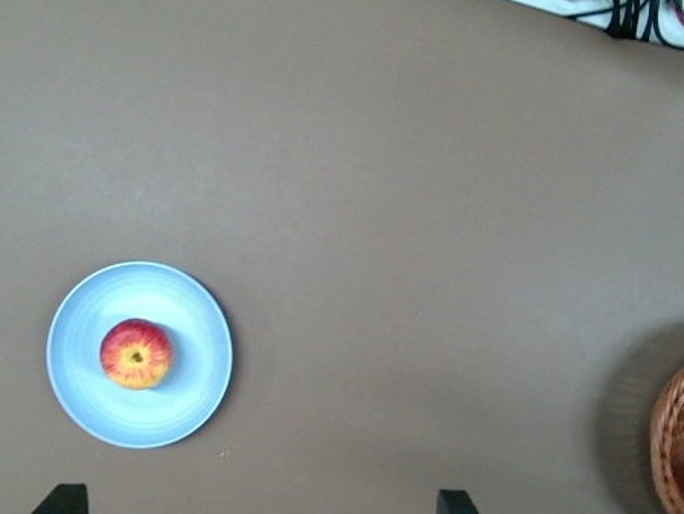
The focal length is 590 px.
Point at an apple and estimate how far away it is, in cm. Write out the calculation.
Position in the image: (134, 351)
Endpoints: (101, 354), (172, 354)
Apparent size = 172 - 101 = 71 px
Real size ≈ 6.9 cm
Distance = focal length * real size / apparent size = 590 * 6.9 / 71 = 57.3 cm
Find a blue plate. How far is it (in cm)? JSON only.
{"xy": [194, 404], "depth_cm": 63.6}
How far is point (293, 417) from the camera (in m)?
0.650
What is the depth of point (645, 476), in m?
0.640
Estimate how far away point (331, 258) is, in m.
0.645
